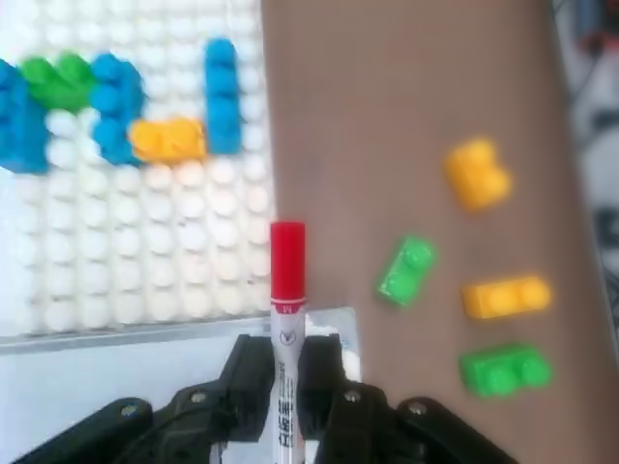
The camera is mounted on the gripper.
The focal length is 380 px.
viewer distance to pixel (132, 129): 32.2 centimeters
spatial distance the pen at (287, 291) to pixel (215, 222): 24.8 centimeters
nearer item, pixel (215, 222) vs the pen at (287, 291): the pen at (287, 291)
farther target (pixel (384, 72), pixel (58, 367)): pixel (384, 72)
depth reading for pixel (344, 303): 38.6 centimeters
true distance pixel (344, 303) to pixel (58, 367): 27.7 centimeters
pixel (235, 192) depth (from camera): 36.6 centimeters
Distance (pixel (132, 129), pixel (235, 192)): 10.5 centimeters
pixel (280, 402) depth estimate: 13.1 centimeters
